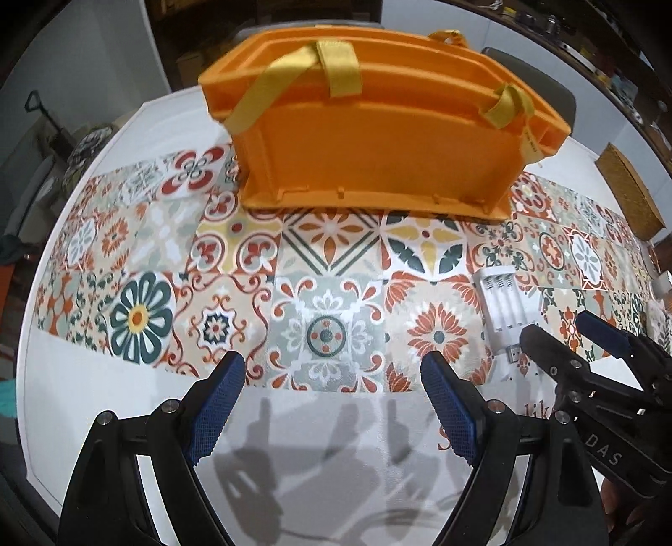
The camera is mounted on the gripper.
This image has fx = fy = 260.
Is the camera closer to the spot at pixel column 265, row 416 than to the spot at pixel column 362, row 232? Yes
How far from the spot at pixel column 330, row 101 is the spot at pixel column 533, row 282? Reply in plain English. The distance of the spot at pixel column 533, row 282 from the spot at pixel column 330, row 101 is about 10.3 inches.
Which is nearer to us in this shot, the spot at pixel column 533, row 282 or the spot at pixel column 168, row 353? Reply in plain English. Of the spot at pixel column 533, row 282 and the spot at pixel column 168, row 353, nearest the camera position is the spot at pixel column 168, row 353.
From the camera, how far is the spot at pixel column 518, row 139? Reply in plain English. The camera sees the spot at pixel column 518, row 139 at a depth of 5.4 inches.
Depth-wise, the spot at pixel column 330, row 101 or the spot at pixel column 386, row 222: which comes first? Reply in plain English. Between the spot at pixel column 330, row 101 and the spot at pixel column 386, row 222, the lens is nearest to the spot at pixel column 330, row 101.
